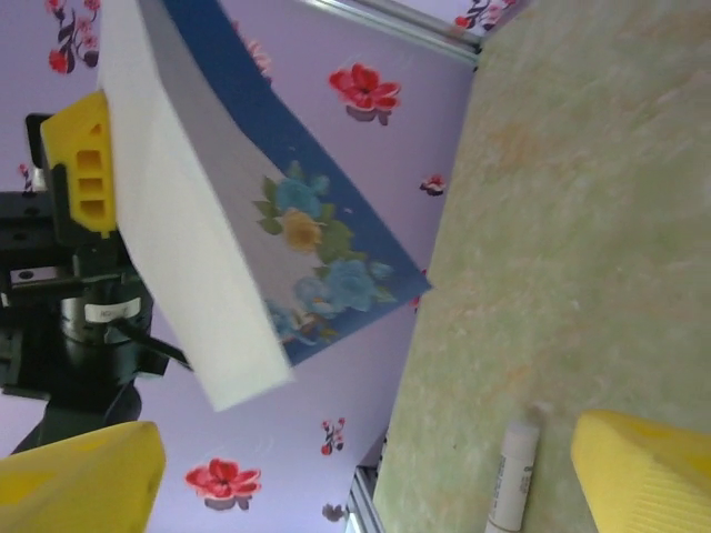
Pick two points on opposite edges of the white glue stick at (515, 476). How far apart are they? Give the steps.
Real size ≈ 2.4 cm
Opposite edges: (498, 473), (530, 479)
Apparent size = √((530 - 498)² + (479 - 473)²) = 33 px
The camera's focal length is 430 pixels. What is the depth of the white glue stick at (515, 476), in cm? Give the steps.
Distance = focal length · real size / apparent size = 430 · 2.4 / 33 = 31.3 cm
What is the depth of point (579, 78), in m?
0.401
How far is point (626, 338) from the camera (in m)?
0.291
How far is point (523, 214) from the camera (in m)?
0.440
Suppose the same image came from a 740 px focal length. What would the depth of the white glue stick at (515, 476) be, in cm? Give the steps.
Distance = focal length · real size / apparent size = 740 · 2.4 / 33 = 53.8 cm
